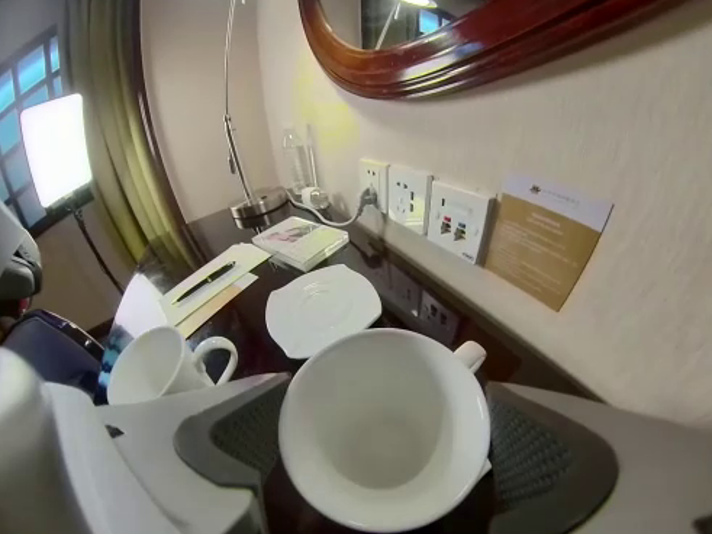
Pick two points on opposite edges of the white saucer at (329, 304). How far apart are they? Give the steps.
Physical size ~ 14.3 cm
Opposite edges: (270, 334), (369, 283)
Size in the image = sqrt((369 - 270)**2 + (334 - 283)**2) = 111 px
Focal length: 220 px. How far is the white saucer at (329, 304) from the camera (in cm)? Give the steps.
Depth = focal length * physical size / size in the image = 220 * 14.3 / 111 = 28.3 cm
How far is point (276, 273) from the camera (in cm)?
34.4
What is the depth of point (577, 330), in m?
0.174
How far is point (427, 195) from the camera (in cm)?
28.5
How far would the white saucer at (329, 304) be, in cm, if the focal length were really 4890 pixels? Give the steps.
Depth = focal length * physical size / size in the image = 4890 * 14.3 / 111 = 630.0 cm
